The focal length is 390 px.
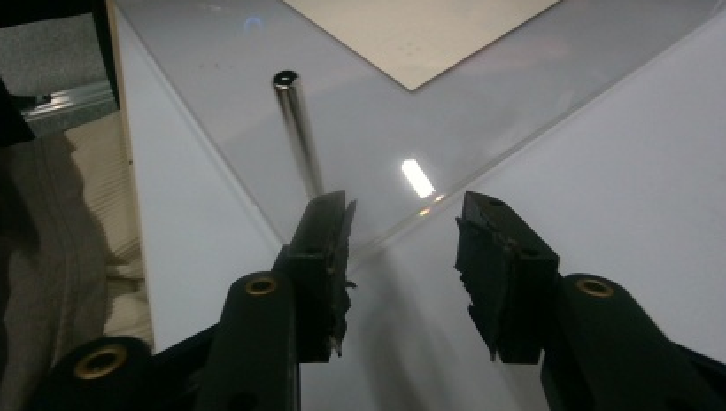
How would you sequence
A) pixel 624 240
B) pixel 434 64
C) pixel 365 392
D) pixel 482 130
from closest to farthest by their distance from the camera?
pixel 365 392 → pixel 624 240 → pixel 482 130 → pixel 434 64

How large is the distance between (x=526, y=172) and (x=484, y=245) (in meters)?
0.09

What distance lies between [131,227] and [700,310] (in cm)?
28.2

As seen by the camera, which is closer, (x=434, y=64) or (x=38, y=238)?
(x=434, y=64)

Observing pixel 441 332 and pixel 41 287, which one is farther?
pixel 41 287

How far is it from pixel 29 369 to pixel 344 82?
200 millimetres

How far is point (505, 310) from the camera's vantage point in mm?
71

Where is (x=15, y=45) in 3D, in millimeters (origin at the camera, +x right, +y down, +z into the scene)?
(-1253, -578, 1393)

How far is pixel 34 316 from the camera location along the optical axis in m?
0.19

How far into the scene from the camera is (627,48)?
199 mm

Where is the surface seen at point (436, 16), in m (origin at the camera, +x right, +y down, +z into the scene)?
(0.042, -0.108, 0.219)

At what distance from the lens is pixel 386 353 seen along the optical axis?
0.12m

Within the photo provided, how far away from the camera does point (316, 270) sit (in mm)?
71

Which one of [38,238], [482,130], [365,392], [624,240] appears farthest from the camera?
[38,238]

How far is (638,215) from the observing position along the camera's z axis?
14.3cm

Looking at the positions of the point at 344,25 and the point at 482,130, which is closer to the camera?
the point at 482,130

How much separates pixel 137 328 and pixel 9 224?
10.5 centimetres

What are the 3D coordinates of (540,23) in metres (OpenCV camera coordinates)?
(0.099, -0.101, 0.213)

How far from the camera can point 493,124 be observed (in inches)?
6.74

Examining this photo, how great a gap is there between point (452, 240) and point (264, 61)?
0.450ft

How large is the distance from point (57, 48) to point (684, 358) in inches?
72.51

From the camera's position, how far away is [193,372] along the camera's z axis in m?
0.06

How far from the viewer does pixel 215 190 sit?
0.513 feet
